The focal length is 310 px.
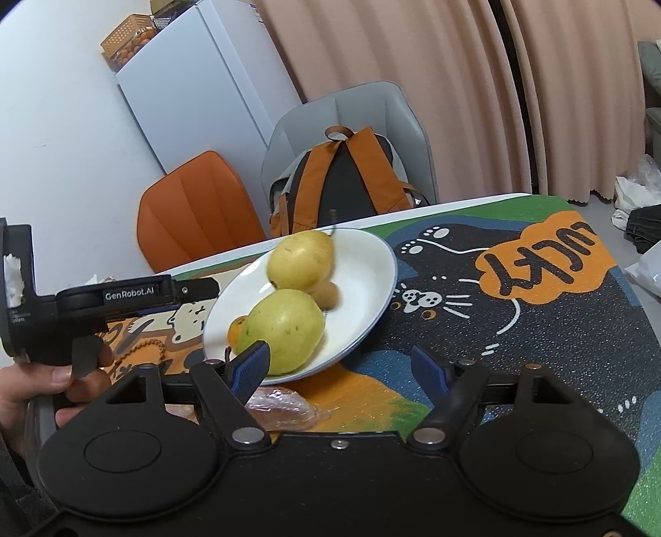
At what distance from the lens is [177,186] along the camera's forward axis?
3.334ft

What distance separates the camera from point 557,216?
284 mm

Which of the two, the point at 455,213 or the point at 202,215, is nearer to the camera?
the point at 455,213

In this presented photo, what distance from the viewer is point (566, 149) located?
1.11 m

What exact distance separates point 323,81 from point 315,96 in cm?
8.0

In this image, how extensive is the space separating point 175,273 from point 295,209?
0.986 ft

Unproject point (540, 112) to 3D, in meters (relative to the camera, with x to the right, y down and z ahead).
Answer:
(0.916, -0.728, 1.049)

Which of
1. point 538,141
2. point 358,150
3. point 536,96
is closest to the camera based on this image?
point 358,150

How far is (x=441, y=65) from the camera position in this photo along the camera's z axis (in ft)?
3.45

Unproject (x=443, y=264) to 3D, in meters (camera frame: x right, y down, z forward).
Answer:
(0.106, -0.008, 0.301)

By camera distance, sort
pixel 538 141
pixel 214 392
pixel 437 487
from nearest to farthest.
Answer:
pixel 437 487, pixel 214 392, pixel 538 141

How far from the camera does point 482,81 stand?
3.429 feet

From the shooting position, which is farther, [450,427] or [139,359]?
[139,359]

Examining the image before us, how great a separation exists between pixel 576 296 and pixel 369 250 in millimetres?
204

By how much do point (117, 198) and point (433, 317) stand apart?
1.15 metres

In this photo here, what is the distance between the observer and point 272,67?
40.75 inches

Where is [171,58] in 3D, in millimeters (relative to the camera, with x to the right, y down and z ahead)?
(-603, -766, 782)

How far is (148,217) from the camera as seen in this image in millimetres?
986

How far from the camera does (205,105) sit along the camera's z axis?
905 millimetres

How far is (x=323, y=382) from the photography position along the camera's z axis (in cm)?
24.4

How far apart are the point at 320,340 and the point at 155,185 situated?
109.3 centimetres

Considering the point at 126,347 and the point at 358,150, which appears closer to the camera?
the point at 126,347

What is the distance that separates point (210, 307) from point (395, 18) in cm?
129.9
